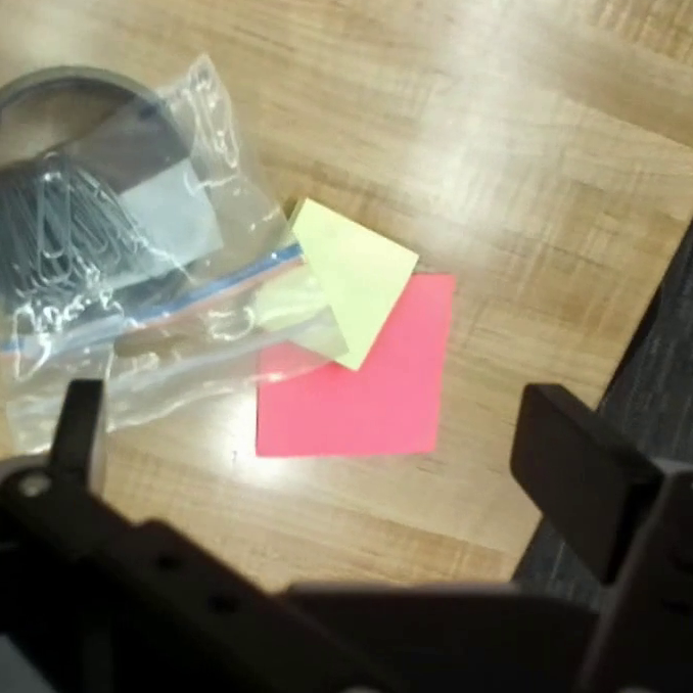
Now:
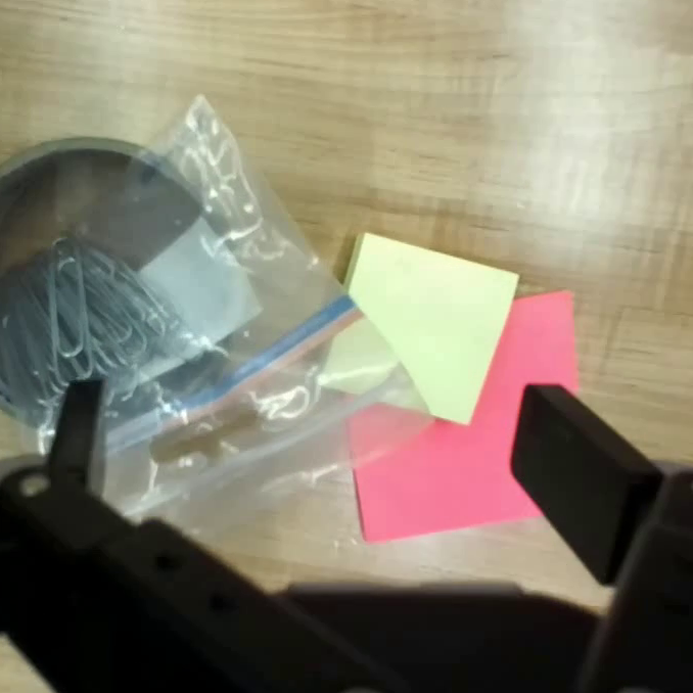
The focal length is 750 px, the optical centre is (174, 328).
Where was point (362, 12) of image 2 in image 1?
[338, 9]
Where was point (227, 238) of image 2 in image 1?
[205, 181]
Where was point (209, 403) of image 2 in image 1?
[168, 314]
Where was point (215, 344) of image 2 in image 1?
[180, 266]
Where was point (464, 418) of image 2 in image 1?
[355, 365]
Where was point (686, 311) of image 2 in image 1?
[536, 306]
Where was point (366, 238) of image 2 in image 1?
[306, 203]
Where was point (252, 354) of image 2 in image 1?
[210, 280]
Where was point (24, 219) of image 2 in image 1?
[16, 129]
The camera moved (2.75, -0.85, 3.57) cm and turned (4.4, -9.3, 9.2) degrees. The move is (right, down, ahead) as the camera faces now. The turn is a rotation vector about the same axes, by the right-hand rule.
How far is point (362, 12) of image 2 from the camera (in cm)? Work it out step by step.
Match in image 1: (338, 9)
Lens distortion: small
Without the rotation = (338, 9) rotated by (-4.4, 9.3, -9.2) degrees = (413, 31)
Parallax in x = 413 - 362 = 51 px
Pixels from centre = 413 - 174 = 239 px
Depth = (focal length · move right - pixels from centre · move ahead) / parallax = (750 · 2.75 - 239 · 3.57) / 51 = (2062.5 - 853.23) / 51 = 1209.27 / 51 = 23.7 cm
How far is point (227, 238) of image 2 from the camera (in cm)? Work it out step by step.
Match in image 1: (205, 181)
Lens distortion: small
Without the rotation = (205, 181) rotated by (-4.4, 9.3, -9.2) degrees = (308, 225)
Parallax in x = 308 - 227 = 81 px
Pixels from centre = 308 - 174 = 134 px
Depth = (focal length · move right - pixels from centre · move ahead) / parallax = (750 · 2.75 - 134 · 3.57) / 81 = (2062.5 - 478.38) / 81 = 1584.12 / 81 = 19.6 cm
